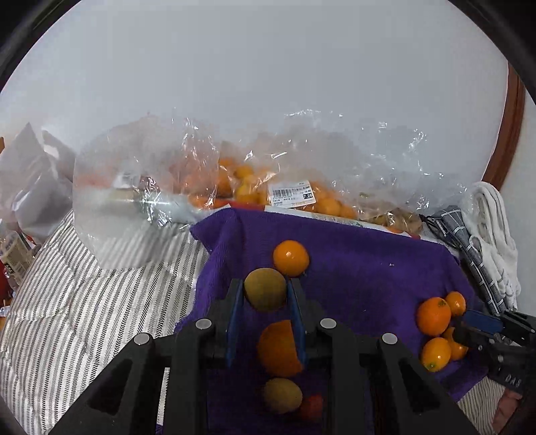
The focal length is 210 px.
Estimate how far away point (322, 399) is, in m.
0.090
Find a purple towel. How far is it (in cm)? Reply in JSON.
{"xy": [368, 267], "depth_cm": 21.3}
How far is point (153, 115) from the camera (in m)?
0.257
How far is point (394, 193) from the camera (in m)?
0.278
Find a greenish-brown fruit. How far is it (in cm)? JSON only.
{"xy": [264, 292], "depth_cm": 11.3}
